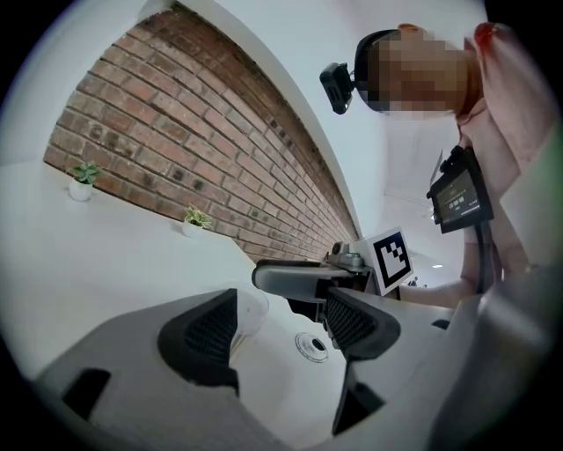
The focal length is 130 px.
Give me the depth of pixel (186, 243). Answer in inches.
12.2 inches
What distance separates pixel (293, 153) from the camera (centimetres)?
68.0 centimetres
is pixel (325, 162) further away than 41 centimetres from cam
Yes
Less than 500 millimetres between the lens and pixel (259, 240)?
No
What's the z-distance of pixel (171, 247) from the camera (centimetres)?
25.2 centimetres
